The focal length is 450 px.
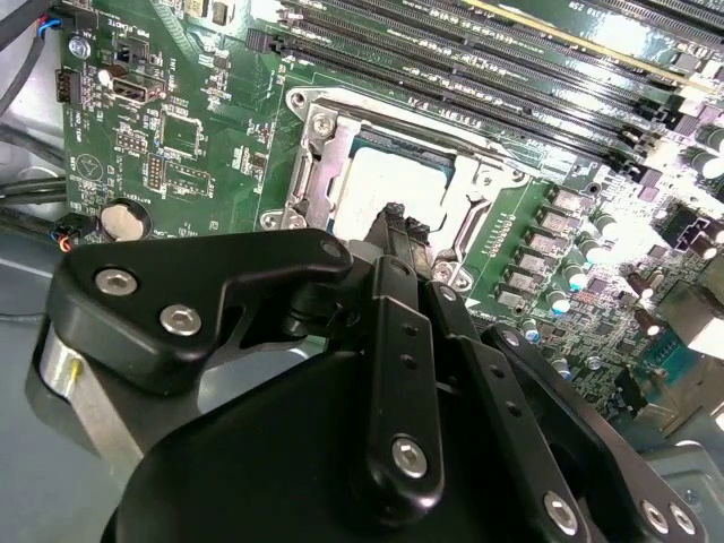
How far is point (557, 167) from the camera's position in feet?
0.59

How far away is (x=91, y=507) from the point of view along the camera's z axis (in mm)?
151

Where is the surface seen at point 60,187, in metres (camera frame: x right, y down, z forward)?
(-0.148, -0.041, 0.219)

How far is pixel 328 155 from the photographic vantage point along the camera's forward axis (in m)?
0.18

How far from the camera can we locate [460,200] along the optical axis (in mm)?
186

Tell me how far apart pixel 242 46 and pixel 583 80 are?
12.7 cm

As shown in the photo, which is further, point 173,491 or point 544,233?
point 544,233

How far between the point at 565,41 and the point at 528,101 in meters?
0.02

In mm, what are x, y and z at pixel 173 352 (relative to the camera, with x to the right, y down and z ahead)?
(-28, 12, 66)

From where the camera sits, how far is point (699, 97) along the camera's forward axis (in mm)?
149

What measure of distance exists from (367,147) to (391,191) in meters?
0.02

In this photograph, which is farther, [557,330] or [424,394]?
[557,330]

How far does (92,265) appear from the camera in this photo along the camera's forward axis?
7.3cm

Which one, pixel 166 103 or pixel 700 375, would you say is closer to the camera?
pixel 166 103

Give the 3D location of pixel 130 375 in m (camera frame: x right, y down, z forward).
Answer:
(-0.035, 0.016, 0.069)

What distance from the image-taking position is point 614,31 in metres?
0.15

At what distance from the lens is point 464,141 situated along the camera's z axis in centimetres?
17.8

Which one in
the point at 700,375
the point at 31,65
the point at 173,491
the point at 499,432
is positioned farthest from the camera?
the point at 700,375

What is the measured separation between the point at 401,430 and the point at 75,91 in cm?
19.4

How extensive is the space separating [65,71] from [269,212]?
3.80 inches

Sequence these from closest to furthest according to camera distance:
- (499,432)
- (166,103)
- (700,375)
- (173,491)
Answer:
1. (173,491)
2. (499,432)
3. (166,103)
4. (700,375)

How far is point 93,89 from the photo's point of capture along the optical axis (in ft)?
0.60

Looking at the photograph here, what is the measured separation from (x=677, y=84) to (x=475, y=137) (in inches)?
2.80
